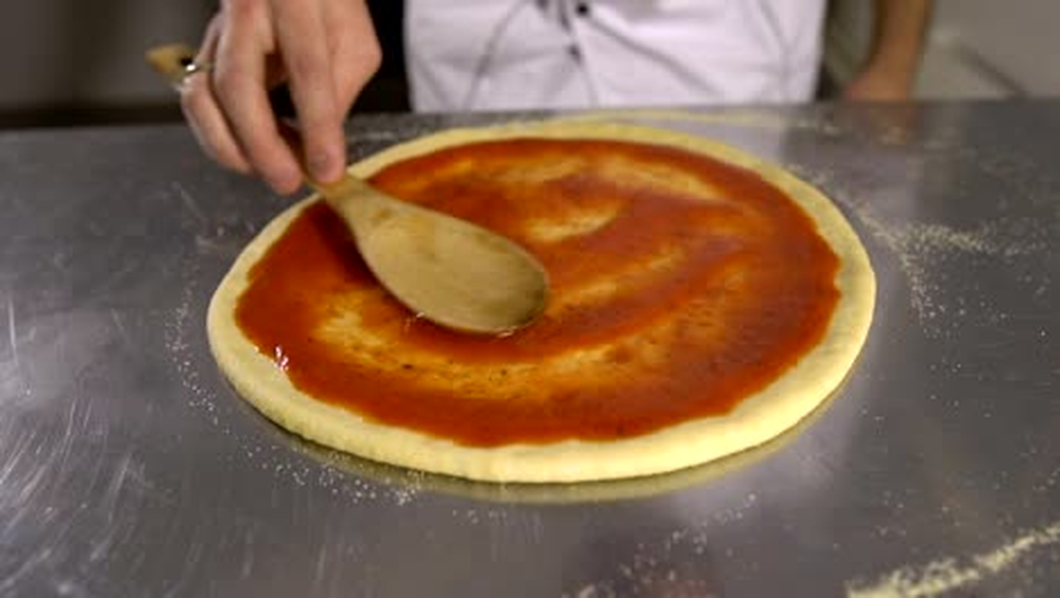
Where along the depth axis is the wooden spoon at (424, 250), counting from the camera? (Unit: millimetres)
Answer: Depth: 868 millimetres.
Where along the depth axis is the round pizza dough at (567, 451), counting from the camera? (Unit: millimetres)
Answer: Depth: 756 millimetres.
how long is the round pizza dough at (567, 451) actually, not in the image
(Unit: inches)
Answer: Roughly 11.7 inches.
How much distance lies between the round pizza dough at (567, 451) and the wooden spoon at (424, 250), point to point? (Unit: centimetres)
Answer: Around 16.3 centimetres, point to point.
